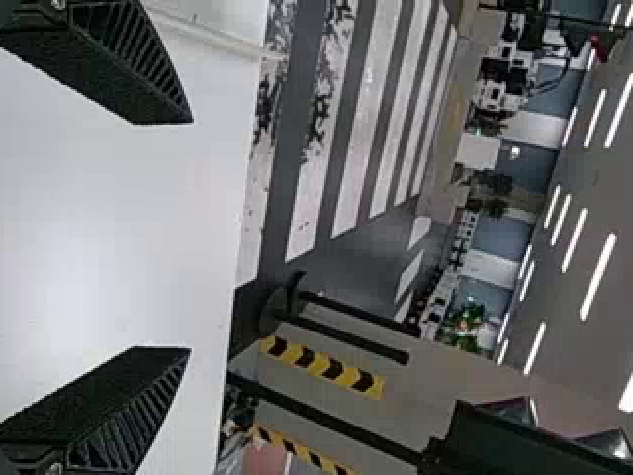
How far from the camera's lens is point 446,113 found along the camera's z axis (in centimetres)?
634.1

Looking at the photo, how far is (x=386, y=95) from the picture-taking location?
142.64 inches

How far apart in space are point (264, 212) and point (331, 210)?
0.988 metres

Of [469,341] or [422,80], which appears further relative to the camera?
[469,341]

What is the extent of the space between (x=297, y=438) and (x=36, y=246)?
2.655 meters

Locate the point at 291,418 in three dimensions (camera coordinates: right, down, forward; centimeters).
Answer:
(-15.0, 114.0, 271.3)

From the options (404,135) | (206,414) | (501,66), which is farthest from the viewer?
(501,66)

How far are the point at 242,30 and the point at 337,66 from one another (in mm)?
2199

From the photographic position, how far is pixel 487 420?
1.550 metres

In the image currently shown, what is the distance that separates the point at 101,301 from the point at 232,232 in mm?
224

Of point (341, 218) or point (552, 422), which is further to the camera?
point (341, 218)

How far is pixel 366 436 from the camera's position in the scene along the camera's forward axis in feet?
5.313

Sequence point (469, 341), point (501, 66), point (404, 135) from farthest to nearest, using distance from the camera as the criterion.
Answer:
point (469, 341) → point (501, 66) → point (404, 135)

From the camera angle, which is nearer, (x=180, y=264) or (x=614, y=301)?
(x=180, y=264)

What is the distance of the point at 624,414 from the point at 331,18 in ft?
9.641

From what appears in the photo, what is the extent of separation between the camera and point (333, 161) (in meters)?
2.938

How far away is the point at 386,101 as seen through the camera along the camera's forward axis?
3.669 metres

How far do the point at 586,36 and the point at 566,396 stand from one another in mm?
4752

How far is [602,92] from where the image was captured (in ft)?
29.822

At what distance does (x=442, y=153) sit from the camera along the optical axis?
6.650 m

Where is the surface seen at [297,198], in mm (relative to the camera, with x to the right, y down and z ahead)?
(-108, -234, 2611)

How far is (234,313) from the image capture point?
90.15 inches

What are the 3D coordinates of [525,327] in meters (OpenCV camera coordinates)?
(4.909, 2.119, 9.753)
